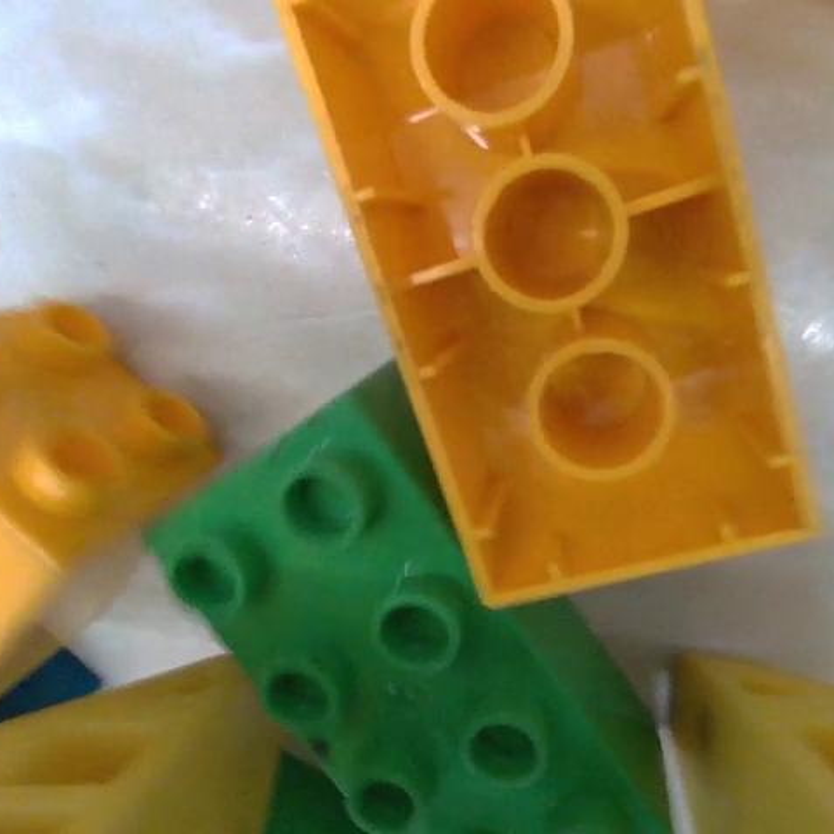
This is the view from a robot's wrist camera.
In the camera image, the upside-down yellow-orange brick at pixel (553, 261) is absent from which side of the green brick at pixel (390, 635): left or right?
left
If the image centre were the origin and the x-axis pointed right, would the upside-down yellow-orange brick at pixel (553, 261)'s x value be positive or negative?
positive
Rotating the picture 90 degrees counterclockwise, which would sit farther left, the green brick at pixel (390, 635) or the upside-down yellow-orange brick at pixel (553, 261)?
the upside-down yellow-orange brick
